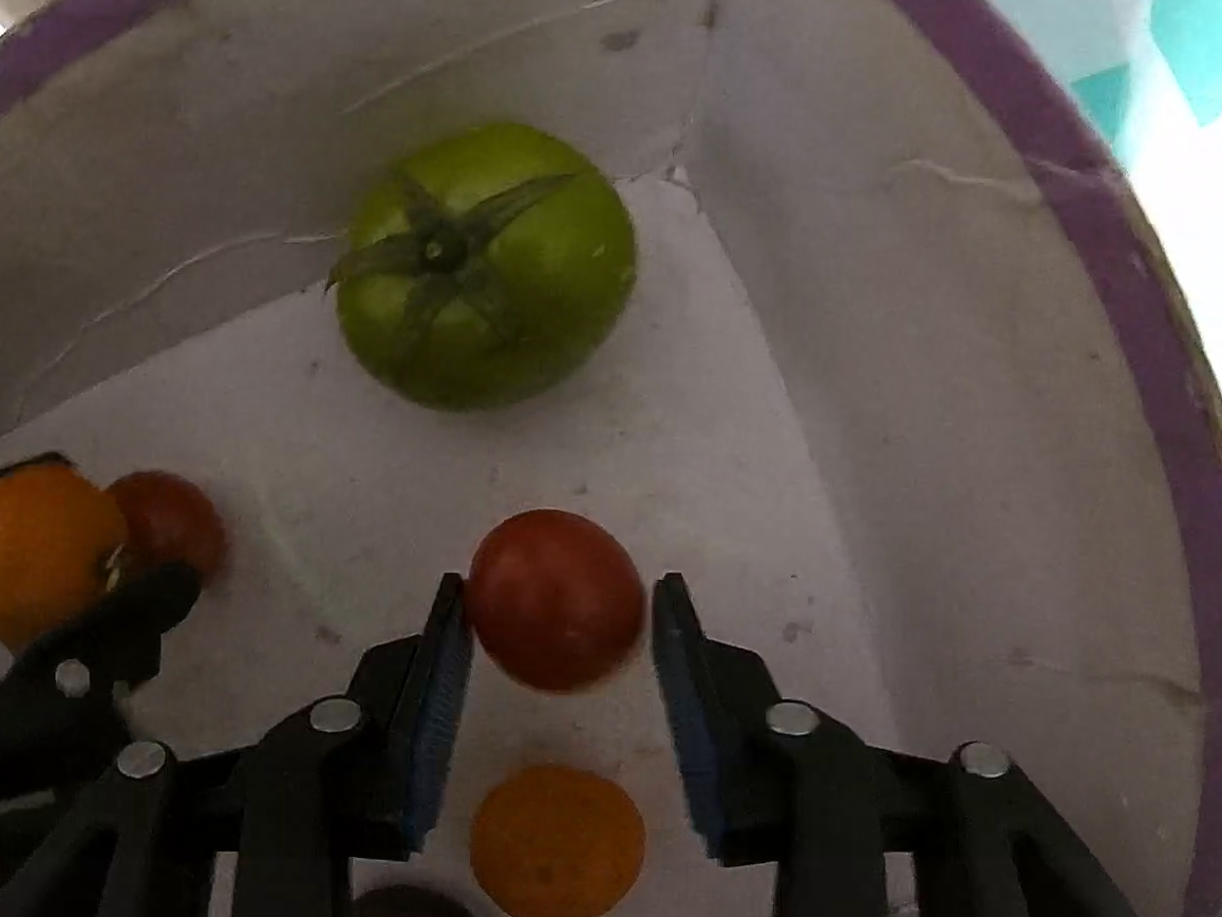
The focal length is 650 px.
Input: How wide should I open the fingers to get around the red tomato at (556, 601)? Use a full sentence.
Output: The true width of the red tomato at (556, 601) is 3.0 cm.
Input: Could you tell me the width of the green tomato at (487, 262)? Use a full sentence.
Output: The real width of the green tomato at (487, 262) is roughly 6.3 cm.
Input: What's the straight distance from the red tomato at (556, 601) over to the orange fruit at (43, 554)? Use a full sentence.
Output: A straight line from the red tomato at (556, 601) to the orange fruit would be 10.5 cm long.
